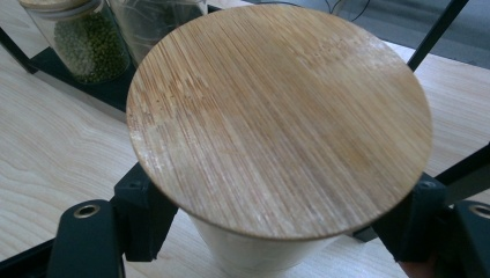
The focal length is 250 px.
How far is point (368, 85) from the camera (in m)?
0.069
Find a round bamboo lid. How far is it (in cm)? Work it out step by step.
Position in the image: (277, 116)
Edge pixels: (127, 122), (430, 122)
Span in the image = 430 - 127 = 303 px
Actual span ~ 7.6 cm
Depth = focal length * actual span / span in the image = 250 * 7.6 / 303 = 6.3 cm
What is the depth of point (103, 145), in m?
0.240
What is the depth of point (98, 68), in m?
0.255
